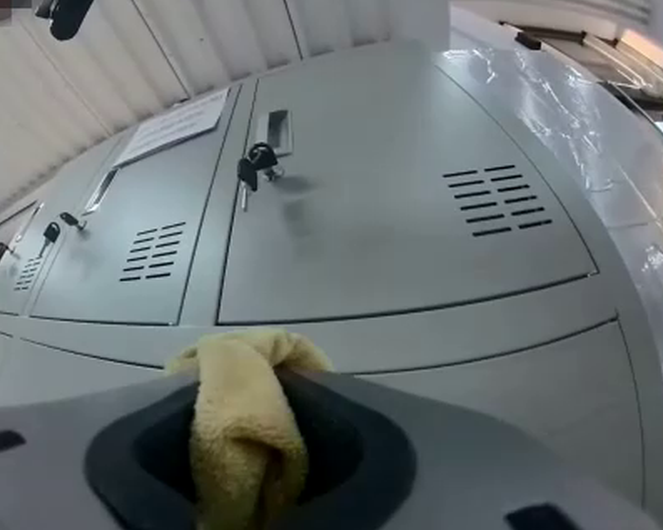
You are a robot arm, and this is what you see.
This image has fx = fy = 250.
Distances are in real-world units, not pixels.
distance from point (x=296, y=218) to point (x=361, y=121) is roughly 13.9 centimeters
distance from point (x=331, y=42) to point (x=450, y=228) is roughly 149.4 centimeters
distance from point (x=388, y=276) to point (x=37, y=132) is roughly 259.8 centimeters
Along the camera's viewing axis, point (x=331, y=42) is 110.7 centimeters out.
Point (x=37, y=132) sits 94.8 centimeters from the camera.
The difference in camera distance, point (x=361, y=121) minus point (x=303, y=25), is -76.1 centimeters.
